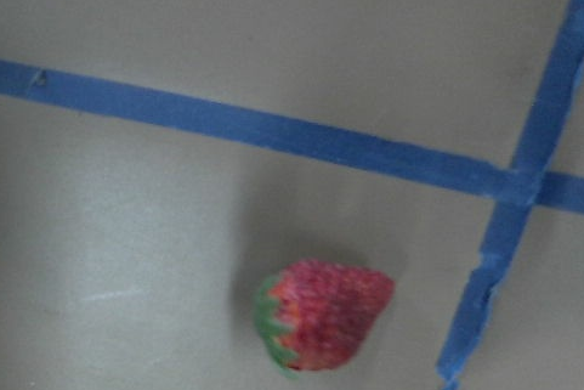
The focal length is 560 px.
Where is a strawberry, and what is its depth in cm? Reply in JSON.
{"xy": [319, 307], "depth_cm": 15.0}
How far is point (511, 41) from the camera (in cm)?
14.2
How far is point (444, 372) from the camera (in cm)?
17.3
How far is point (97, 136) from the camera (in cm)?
16.4
